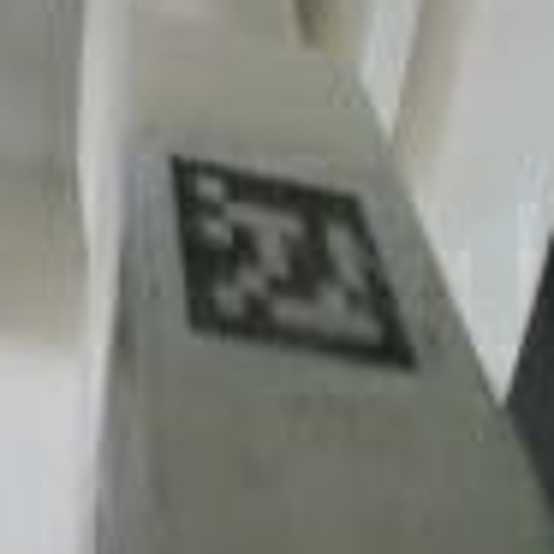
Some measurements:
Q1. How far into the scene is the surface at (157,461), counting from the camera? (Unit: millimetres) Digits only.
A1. 66

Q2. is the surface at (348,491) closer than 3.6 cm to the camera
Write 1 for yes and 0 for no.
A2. 0

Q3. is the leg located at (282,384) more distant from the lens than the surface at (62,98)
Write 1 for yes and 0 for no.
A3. 0

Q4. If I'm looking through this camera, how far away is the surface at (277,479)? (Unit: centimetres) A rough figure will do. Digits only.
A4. 7

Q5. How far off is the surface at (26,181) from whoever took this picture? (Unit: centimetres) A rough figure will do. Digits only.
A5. 15

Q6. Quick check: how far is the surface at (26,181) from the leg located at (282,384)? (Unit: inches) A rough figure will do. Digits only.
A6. 3

